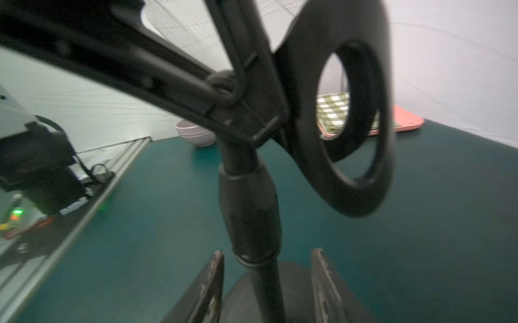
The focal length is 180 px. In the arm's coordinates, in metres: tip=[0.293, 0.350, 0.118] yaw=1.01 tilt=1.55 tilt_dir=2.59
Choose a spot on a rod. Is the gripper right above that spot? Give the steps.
Rod: at (249, 206)
Spot straight below the gripper: (264, 261)
Error right in the picture ≈ -0.002 m
Error up in the picture ≈ -0.008 m (measured in the arm's xy plane; from this camera angle, the point appears above the landing spot)
Picture right, in the arm's axes = (cos(yaw), sin(yaw)) = (cos(1.01), sin(1.01)) = (0.532, 0.847)
Picture up, in the arm's axes = (-sin(yaw), cos(yaw)) = (-0.847, 0.532)
Move = error right × picture right + error up × picture up = -0.002 × (0.532, 0.847) + (-0.008) × (-0.847, 0.532) = (0.006, -0.006) m
Goal = tip + move = (0.293, 0.350) + (0.006, -0.006) = (0.299, 0.344) m
Distance to move = √(0.006² + (-0.006)²) = 0.008 m
Lined up (within 0.02 m)? 0.008 < 0.02, so yes
